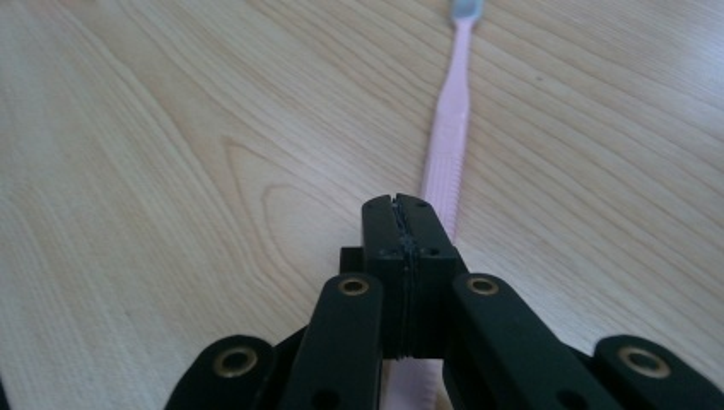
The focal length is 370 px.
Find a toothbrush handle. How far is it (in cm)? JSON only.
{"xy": [446, 149], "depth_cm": 13.7}
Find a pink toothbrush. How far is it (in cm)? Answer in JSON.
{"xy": [414, 373], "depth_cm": 8.6}
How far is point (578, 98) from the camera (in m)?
0.142
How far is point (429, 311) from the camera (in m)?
0.077
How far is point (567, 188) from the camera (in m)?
0.125
